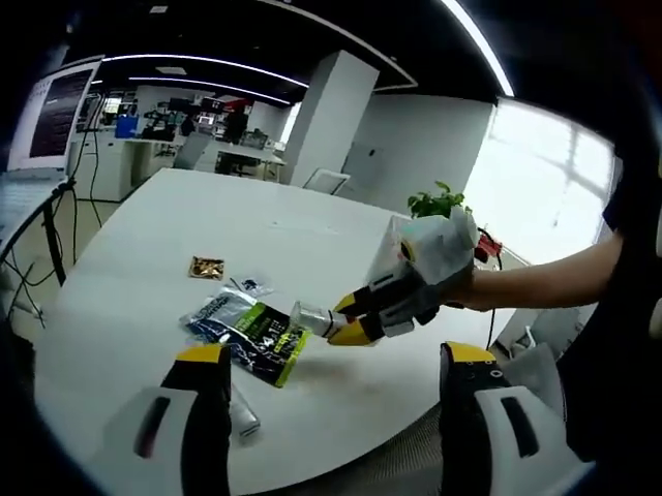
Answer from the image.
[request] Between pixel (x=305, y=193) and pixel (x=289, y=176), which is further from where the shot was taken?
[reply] Pixel (x=289, y=176)
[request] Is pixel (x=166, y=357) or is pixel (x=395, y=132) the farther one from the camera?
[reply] Pixel (x=395, y=132)
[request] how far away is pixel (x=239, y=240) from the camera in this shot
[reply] 482mm
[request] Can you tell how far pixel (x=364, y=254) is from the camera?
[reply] 664mm
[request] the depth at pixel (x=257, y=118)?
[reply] 5341mm
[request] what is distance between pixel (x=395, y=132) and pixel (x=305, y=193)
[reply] 2759mm
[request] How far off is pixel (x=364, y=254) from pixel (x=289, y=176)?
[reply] 2601mm
